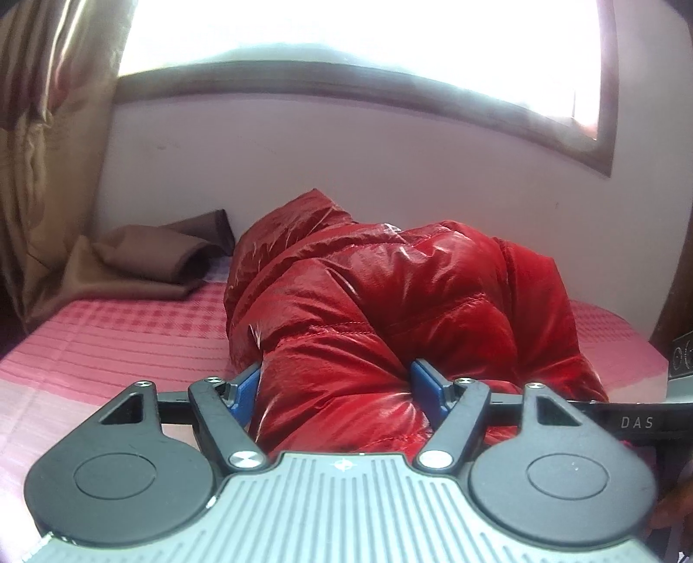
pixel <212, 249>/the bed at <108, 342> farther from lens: Pixel <212, 249>
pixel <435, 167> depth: 524 millimetres
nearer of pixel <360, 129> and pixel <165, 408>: Pixel <165, 408>
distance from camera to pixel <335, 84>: 477 millimetres
